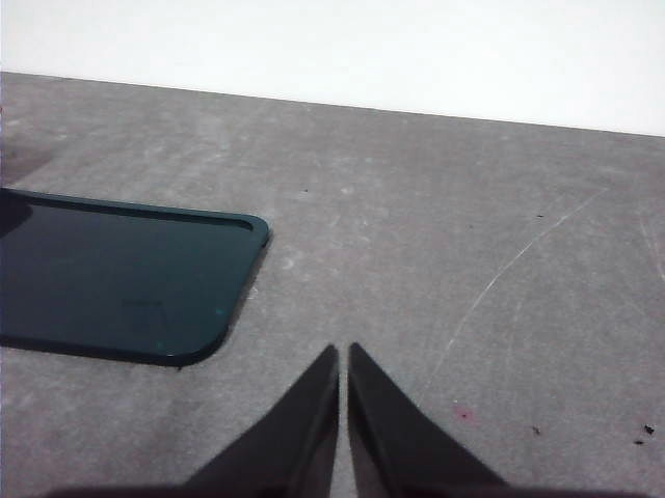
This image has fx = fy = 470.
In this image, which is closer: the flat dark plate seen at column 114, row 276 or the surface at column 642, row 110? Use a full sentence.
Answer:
Weighing the flat dark plate seen at column 114, row 276 against the surface at column 642, row 110 for camera distance, the nearer is the flat dark plate seen at column 114, row 276.
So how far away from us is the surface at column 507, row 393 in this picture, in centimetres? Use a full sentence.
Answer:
In this image, the depth of the surface at column 507, row 393 is roughly 26.2 centimetres.
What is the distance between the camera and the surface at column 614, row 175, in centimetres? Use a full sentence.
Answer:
The distance from the camera to the surface at column 614, row 175 is 53.9 centimetres.
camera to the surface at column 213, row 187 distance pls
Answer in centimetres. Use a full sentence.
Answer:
Relative to the camera, the surface at column 213, row 187 sits at a depth of 45.2 centimetres.
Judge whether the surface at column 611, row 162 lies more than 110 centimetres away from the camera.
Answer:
No.
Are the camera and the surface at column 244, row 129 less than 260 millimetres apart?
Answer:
No.
